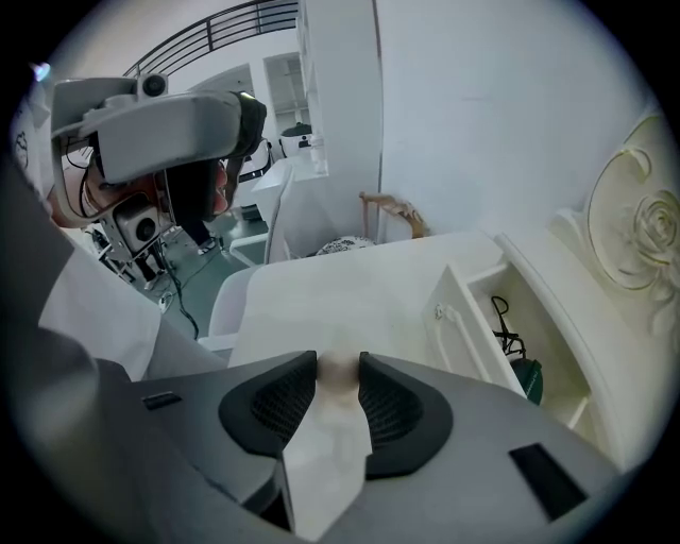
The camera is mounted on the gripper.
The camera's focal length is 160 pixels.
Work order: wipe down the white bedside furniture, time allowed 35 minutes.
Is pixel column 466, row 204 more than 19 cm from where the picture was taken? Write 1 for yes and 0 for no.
1
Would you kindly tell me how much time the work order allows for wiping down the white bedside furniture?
The work order allows 35 minutes.
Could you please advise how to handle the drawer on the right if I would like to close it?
Please push it in gently and evenly, making sure that nothing inside sticks out and gets caught.
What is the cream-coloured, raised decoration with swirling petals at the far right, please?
A carved rose ornament.
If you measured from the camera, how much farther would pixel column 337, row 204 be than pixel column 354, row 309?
57.1 cm
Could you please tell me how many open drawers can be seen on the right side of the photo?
One open drawer.
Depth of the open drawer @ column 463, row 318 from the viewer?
9.1 cm
